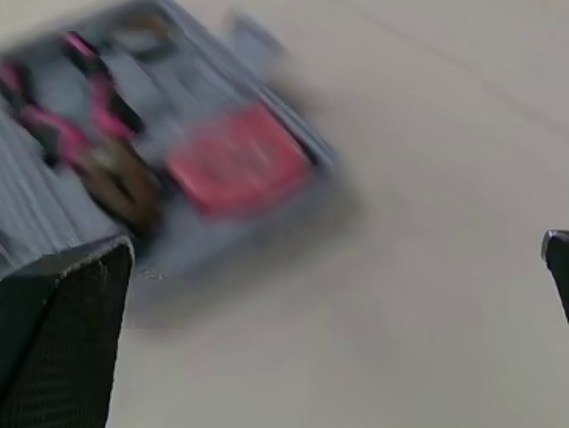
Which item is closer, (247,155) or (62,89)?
(247,155)

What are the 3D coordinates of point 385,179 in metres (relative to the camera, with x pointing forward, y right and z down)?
(0.282, 0.046, -0.016)

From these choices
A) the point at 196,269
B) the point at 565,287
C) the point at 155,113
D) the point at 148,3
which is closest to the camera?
the point at 565,287

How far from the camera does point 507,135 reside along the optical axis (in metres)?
0.300

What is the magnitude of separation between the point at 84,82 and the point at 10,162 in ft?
0.212

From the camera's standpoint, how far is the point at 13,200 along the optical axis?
26.9 centimetres

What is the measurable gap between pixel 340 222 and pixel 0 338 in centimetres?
21.1

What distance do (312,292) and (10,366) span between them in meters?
0.190

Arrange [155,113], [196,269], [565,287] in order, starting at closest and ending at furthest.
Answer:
[565,287] < [196,269] < [155,113]

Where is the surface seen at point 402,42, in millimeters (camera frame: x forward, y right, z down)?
(354, 69, -100)

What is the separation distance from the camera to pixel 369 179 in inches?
11.13

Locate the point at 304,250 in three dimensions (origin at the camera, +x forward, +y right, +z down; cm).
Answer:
(25.9, 0.8, 1.5)

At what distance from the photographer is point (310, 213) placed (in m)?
0.272

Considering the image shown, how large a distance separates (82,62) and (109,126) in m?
0.062

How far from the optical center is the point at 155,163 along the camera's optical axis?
0.940 ft

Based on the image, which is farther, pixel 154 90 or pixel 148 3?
pixel 148 3

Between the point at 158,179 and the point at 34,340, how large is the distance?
222mm

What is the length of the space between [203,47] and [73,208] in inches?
4.86

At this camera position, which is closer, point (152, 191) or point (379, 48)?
point (152, 191)

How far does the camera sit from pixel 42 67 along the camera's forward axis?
34.1cm

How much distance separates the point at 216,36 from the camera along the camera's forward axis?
14.42 inches

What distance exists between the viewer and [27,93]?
32.6 centimetres

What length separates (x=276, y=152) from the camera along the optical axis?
272mm
